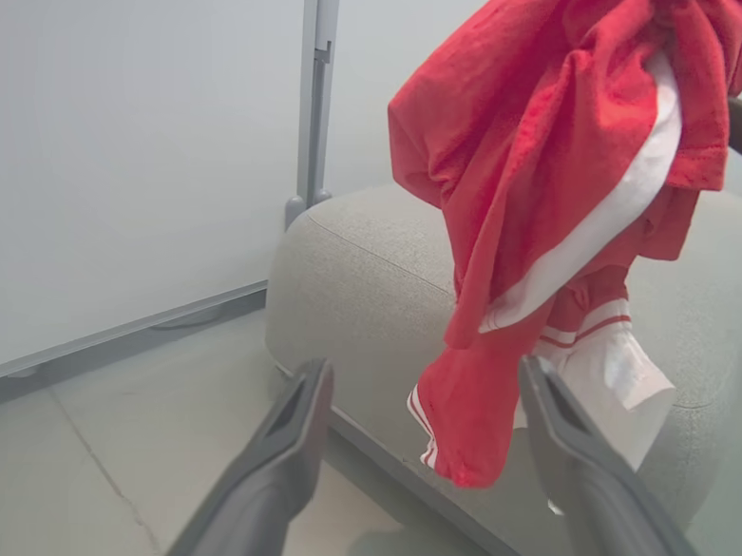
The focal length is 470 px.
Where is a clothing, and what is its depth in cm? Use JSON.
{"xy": [558, 114], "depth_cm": 18.2}
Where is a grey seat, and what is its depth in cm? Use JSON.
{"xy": [363, 268], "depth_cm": 49.6}
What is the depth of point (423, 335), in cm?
45.6
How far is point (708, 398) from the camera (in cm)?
39.2
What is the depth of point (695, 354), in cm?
41.6
